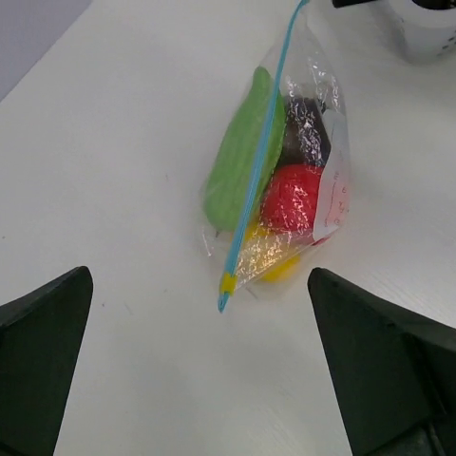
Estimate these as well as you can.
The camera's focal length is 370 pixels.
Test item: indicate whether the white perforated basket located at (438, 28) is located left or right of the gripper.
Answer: right
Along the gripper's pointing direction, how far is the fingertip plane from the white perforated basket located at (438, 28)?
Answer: 25.0 cm
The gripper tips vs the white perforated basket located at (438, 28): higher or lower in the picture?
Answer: lower
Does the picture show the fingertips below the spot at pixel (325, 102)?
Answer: yes
